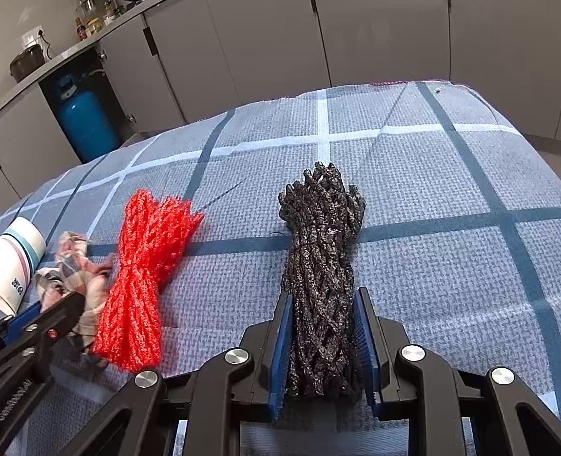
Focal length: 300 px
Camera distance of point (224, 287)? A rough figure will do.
16 centimeters
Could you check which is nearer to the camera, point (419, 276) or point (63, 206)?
Point (419, 276)
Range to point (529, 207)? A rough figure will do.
14 centimeters
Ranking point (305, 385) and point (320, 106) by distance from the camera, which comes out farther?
Point (320, 106)
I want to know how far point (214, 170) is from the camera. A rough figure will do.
24 centimeters
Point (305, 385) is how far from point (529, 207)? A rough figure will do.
16 centimeters
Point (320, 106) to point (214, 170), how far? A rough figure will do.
12 centimeters
